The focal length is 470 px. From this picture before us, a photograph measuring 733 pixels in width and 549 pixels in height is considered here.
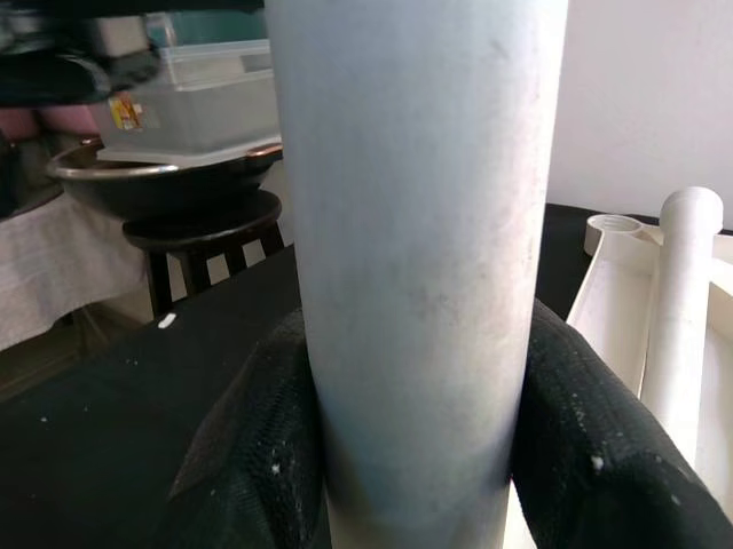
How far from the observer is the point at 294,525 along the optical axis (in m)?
0.062

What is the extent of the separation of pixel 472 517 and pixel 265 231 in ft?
2.336

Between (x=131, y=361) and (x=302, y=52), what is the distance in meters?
0.339

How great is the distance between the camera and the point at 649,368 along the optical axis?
0.247 metres

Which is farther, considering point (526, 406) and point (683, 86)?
point (683, 86)

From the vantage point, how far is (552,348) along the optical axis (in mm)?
68

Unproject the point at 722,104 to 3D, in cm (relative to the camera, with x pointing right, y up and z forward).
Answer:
(35.8, 16.8, 46.6)

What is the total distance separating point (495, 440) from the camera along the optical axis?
67 mm

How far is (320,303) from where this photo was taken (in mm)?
62

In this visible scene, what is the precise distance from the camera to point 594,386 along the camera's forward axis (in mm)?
62

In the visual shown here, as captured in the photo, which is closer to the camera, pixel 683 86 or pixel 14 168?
pixel 683 86

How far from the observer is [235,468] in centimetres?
5.7

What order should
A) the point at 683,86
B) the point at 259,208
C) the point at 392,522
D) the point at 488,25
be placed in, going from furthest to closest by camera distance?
the point at 259,208, the point at 683,86, the point at 392,522, the point at 488,25

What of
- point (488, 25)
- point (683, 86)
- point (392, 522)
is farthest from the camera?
point (683, 86)

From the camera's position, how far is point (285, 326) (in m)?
0.077

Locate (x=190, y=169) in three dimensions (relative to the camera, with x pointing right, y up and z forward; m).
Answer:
(-0.246, 0.142, 0.647)

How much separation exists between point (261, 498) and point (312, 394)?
1.6 cm

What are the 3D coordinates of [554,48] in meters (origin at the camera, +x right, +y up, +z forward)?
(0.022, 0.026, 0.054)

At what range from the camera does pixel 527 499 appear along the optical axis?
0.226 ft

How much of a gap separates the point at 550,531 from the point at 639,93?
565 millimetres
